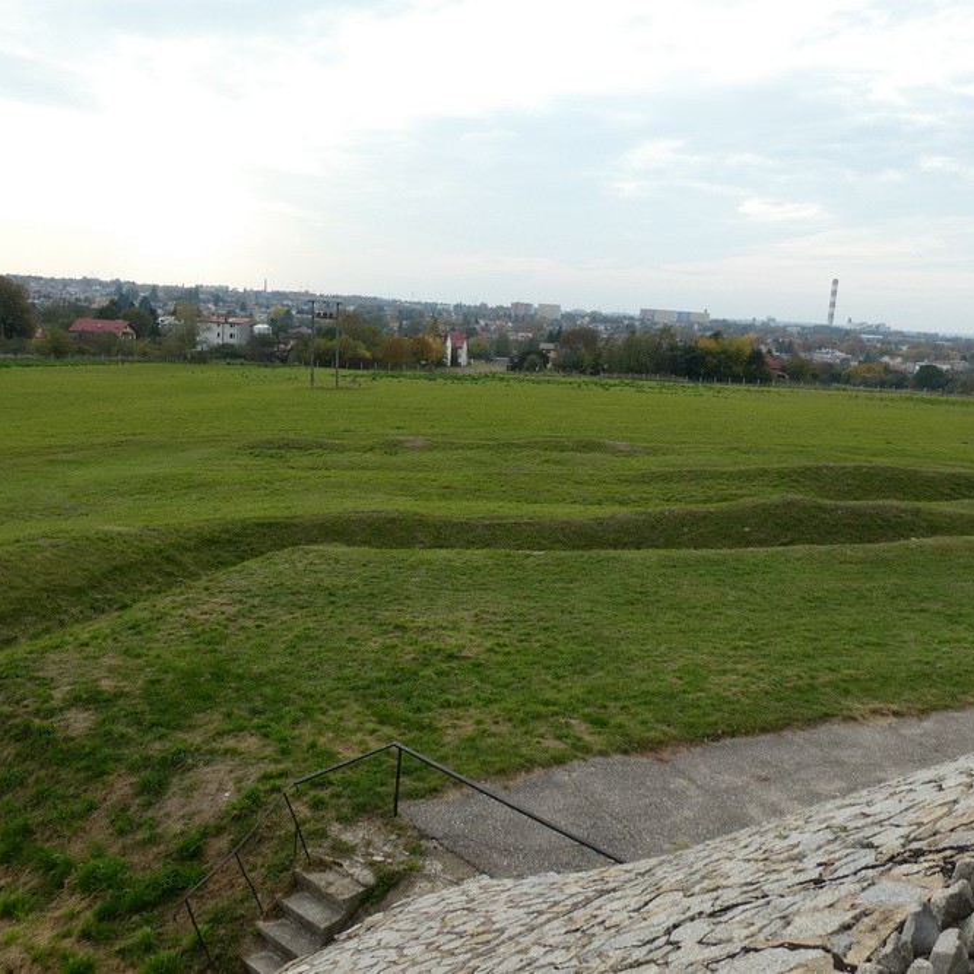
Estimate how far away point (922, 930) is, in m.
4.027
